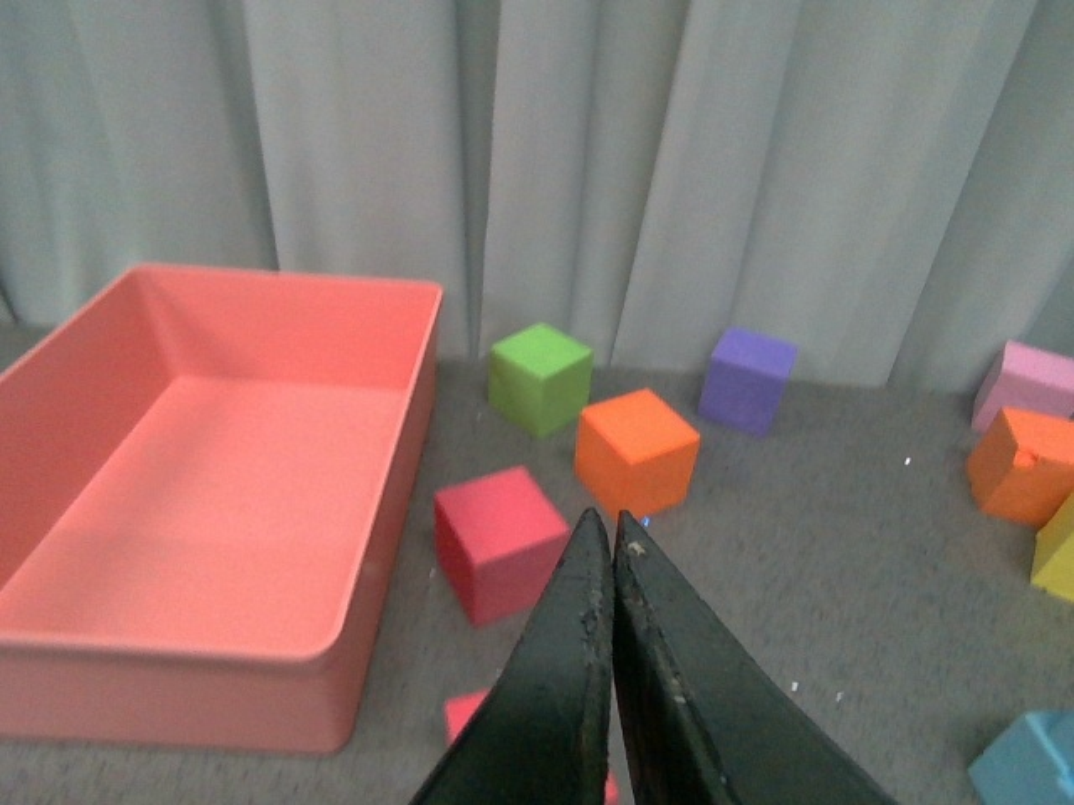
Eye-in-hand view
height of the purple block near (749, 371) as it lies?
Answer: 0.066 meters
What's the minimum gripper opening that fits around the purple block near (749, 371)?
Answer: 0.060 meters
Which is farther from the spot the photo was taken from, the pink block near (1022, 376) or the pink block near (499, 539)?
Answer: The pink block near (1022, 376)
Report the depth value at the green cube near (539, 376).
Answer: 0.526 meters
